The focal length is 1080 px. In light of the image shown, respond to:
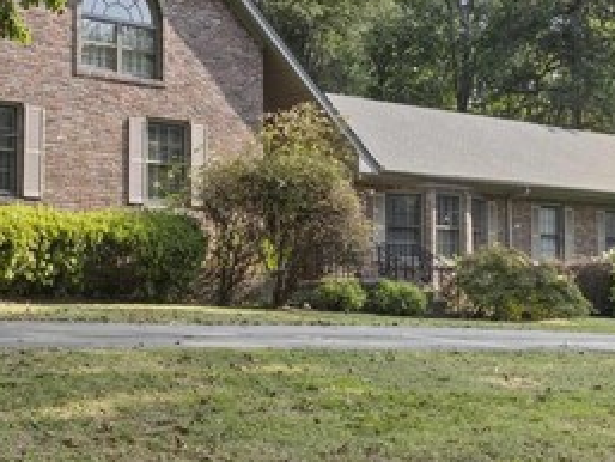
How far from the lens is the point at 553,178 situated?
27432 mm

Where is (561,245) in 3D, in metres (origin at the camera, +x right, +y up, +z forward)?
(6.66, -0.38, 28.18)

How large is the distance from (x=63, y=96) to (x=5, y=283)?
4632mm

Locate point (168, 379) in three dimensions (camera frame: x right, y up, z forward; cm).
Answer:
(-109, -117, 852)

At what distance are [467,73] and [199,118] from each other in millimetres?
23184

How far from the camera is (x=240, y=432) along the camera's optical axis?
22.3 ft

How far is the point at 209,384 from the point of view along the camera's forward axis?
8.46 m

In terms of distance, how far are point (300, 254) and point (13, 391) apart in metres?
13.0

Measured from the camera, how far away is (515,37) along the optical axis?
4202cm

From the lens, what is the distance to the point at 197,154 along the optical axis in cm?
2236

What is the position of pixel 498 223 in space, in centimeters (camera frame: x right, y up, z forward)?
(481, 17, 2705)

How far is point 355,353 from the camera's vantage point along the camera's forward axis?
1121 centimetres

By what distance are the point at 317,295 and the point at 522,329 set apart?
4.30 metres

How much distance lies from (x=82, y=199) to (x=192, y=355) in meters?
11.5

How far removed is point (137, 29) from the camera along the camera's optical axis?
22.1 metres

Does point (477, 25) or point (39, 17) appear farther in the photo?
point (477, 25)

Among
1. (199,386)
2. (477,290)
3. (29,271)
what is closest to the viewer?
(199,386)

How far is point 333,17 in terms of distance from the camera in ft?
121

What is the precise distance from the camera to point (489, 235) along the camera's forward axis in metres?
26.9

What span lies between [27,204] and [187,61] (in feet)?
16.1

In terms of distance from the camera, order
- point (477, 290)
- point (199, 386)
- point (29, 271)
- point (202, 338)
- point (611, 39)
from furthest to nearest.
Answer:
point (611, 39)
point (477, 290)
point (29, 271)
point (202, 338)
point (199, 386)

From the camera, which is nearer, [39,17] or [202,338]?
[202,338]

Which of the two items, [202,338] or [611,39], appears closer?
[202,338]
